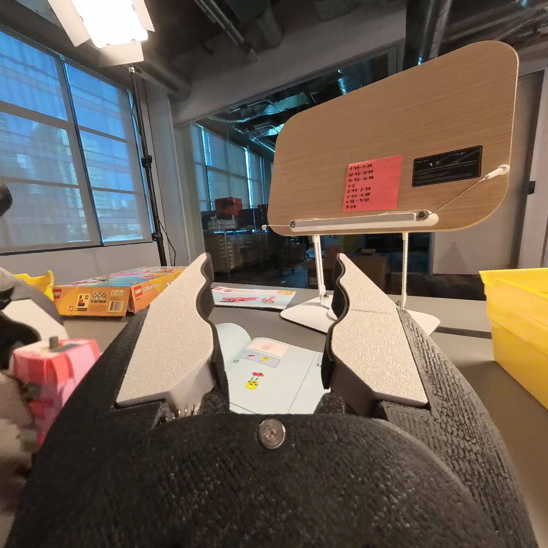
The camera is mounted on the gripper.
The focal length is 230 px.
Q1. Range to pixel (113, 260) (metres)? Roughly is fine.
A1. Depth: 2.97 metres.

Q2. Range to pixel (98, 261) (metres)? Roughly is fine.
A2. Depth: 2.82 metres.

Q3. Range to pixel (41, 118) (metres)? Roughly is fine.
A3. Depth: 2.37 metres.

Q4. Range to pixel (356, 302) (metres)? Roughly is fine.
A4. Depth: 0.09 metres.

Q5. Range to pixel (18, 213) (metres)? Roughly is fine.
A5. Depth: 2.24 metres.

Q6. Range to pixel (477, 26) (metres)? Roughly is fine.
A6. Depth: 2.23 metres.

